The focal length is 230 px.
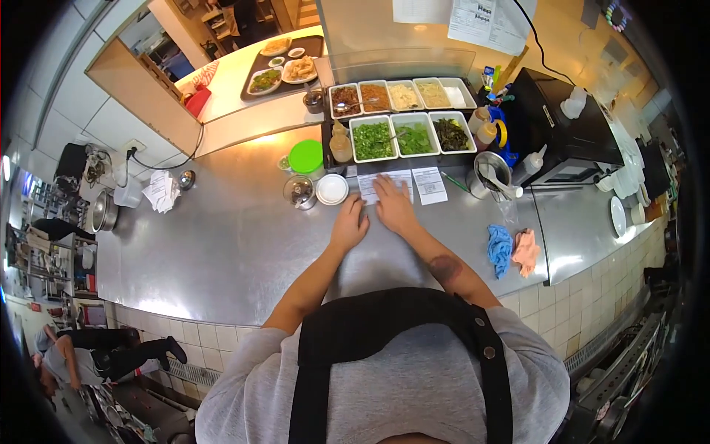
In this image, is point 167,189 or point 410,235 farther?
point 167,189

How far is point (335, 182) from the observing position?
60.5 centimetres

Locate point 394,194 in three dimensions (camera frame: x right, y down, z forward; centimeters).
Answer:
(11.7, -6.9, 55.1)

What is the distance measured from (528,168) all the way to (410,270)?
17.09 inches

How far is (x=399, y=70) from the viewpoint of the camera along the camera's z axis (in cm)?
57.4

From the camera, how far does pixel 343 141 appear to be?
0.50 meters

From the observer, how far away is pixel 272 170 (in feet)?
2.23

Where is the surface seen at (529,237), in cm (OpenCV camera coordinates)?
(52.1, 4.3, 49.8)

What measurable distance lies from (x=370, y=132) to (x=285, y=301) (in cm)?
48.7

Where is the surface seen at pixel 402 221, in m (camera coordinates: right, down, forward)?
(0.128, -0.003, 0.519)

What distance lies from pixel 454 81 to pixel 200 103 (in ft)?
3.51

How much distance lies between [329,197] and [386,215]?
0.533 ft

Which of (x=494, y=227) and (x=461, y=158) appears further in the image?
(x=461, y=158)

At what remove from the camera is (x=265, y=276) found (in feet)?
1.97

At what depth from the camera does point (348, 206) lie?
1.856ft

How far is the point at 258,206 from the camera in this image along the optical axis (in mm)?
658

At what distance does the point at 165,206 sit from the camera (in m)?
0.66

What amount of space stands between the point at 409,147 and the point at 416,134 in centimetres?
5.3

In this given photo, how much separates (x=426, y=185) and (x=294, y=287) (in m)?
0.43

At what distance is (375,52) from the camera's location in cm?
53.4
